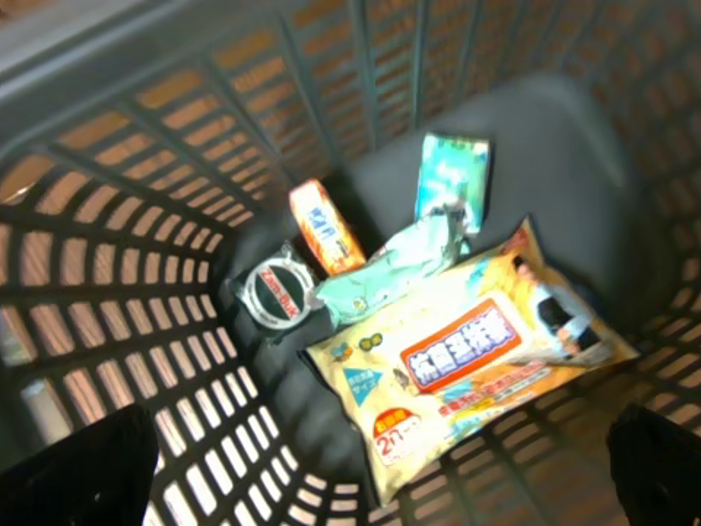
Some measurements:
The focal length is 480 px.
**Teleop check — nudging the hand 40 centimetres forward, would it still be short of the yellow pack at (489, 336)?**
no

**Is the orange packet at (335, 246) within a radius of 11 centimetres around the gripper fingertips?**
no

**Straight-line distance, gripper fingertips to the pale green packet at (419, 253)? Use centimeters.**
25.8 centimetres

**left or right of the gripper, the yellow pack at (489, 336)?**
right

